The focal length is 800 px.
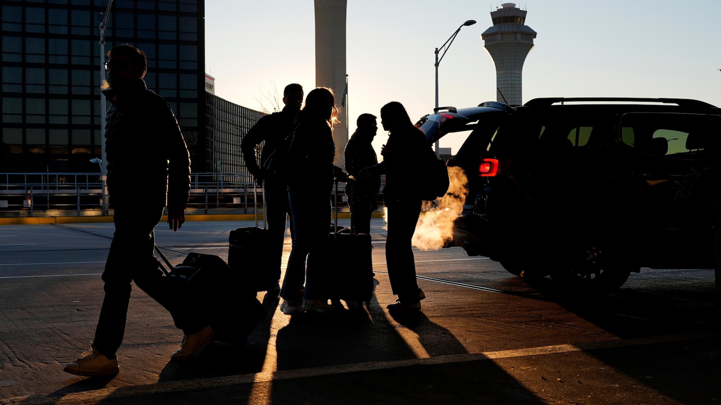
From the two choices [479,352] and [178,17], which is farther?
[178,17]

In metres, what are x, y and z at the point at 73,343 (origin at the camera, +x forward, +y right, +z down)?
(5.11, -1.83, 0.90)

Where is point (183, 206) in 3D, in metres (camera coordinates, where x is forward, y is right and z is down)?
(4.48, -0.99, 0.02)

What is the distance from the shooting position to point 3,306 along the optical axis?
6621 millimetres

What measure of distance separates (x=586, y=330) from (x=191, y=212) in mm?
23503

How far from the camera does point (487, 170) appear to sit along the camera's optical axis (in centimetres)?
728

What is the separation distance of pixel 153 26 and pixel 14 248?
44.1 metres

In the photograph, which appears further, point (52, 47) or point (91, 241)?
point (52, 47)

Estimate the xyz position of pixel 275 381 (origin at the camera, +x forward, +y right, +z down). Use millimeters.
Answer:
(4094, -436, 915)

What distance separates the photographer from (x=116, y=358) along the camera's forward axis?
449 centimetres

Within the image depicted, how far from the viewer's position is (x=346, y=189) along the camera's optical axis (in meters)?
7.89

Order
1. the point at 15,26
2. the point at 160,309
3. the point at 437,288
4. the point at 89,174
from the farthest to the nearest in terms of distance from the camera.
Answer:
the point at 15,26 > the point at 89,174 > the point at 437,288 > the point at 160,309

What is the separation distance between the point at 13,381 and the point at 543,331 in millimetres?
3347

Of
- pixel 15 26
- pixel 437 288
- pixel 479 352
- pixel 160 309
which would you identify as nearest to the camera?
pixel 479 352

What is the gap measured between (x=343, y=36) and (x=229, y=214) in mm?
28321

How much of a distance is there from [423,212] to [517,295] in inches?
55.8

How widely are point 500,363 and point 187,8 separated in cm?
5412

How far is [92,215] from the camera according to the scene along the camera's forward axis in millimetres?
26000

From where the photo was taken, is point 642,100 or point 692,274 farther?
point 692,274

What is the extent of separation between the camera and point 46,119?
179 ft

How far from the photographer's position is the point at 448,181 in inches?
250

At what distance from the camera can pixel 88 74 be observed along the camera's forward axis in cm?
5484

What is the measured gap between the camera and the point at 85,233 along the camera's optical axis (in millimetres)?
18047
